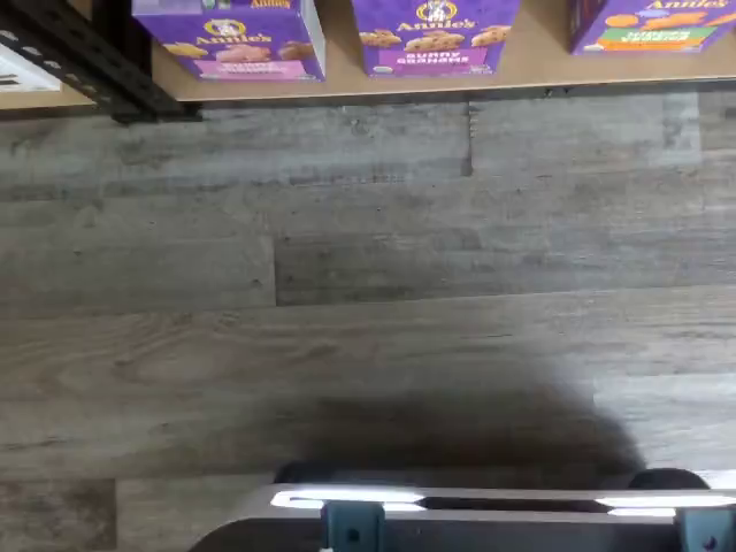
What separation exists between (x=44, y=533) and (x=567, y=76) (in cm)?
80.0

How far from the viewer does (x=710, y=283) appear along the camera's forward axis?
31.50 inches

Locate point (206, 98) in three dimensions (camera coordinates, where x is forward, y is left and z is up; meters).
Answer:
(0.768, 0.189, 0.210)

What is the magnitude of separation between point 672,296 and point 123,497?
2.244 ft

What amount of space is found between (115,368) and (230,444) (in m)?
0.166

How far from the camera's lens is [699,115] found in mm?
809

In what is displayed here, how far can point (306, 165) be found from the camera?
83.1 cm

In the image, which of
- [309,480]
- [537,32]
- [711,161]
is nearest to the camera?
[309,480]

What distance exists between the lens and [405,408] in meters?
0.814

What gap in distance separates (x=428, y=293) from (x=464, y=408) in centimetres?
14.1

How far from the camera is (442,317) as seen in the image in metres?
0.815

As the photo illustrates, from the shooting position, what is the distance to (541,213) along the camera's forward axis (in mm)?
814

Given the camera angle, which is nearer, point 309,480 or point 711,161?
point 309,480

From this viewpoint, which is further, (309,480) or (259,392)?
(259,392)

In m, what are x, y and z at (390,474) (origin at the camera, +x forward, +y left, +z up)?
(0.813, -0.015, -0.218)

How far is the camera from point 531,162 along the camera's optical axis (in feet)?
2.679

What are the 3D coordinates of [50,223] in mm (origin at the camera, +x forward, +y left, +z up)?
(846, 397, 79)

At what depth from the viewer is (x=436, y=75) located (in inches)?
29.41

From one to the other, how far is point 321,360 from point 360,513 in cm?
37.0

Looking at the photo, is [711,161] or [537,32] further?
[711,161]

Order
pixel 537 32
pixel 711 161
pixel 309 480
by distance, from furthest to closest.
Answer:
pixel 711 161, pixel 537 32, pixel 309 480

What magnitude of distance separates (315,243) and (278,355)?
0.464 feet

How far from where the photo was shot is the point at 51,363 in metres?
0.840
